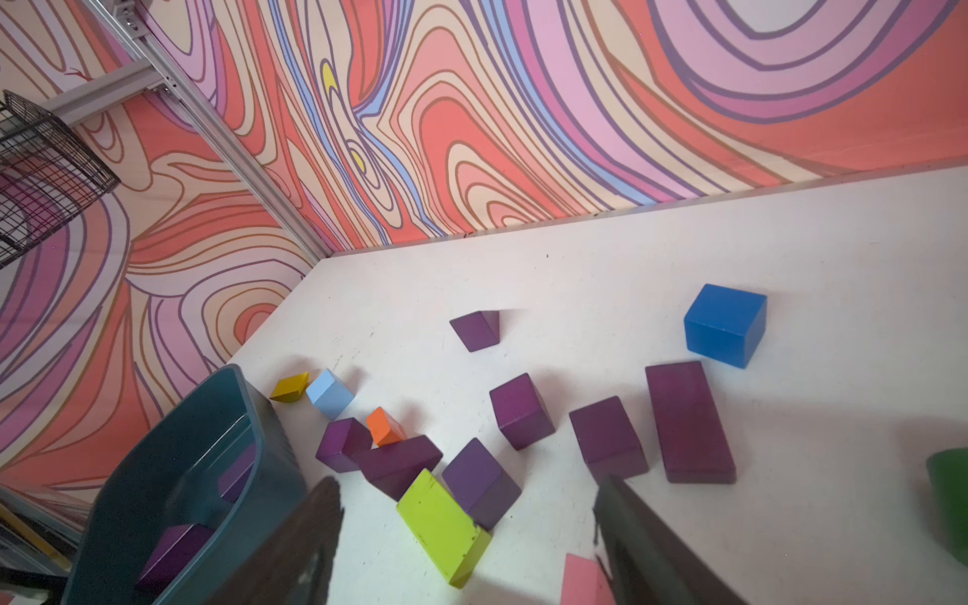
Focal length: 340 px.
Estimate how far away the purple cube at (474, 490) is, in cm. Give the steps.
Physical size: about 3.1 cm
Edges: (459, 504), (501, 467)
Size in the image = sqrt((501 - 459)^2 + (504 - 467)^2) = 56 px
Depth = focal length * physical size / size in the image = 340 * 3.1 / 56 = 18.8 cm
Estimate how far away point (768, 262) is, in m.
0.235
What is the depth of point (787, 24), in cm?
23.6
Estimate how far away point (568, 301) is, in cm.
30.1
